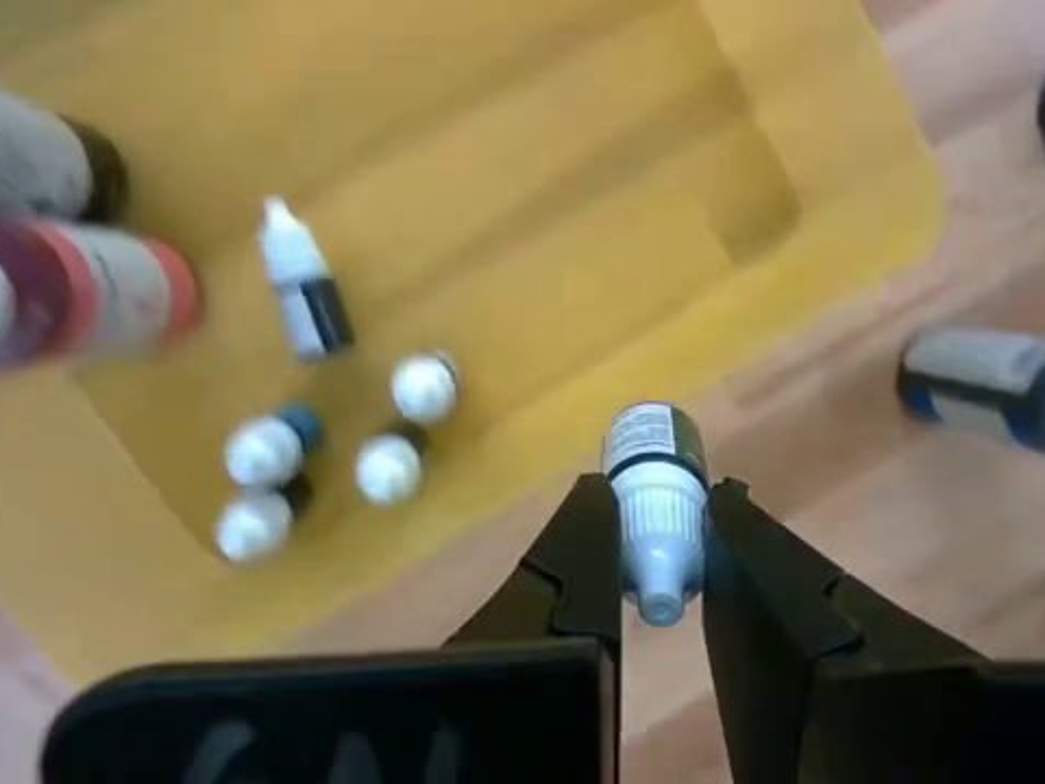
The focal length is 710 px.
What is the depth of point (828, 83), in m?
0.242
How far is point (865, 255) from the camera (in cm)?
25.4
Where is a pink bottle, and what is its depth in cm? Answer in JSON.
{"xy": [38, 286], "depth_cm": 14.8}
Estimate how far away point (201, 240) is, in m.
0.223
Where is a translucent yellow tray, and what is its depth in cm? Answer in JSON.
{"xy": [599, 181], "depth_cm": 23.7}
